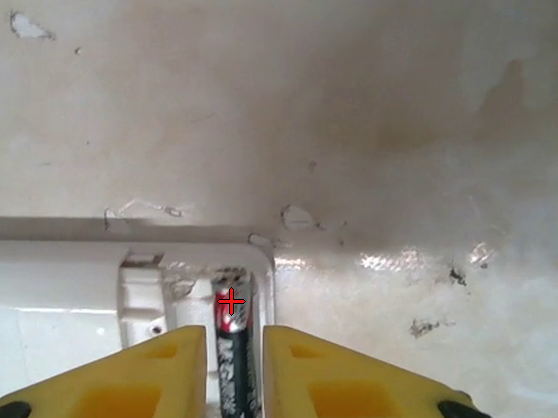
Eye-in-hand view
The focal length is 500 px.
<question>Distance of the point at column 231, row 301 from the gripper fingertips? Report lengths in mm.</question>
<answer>roughly 25mm</answer>
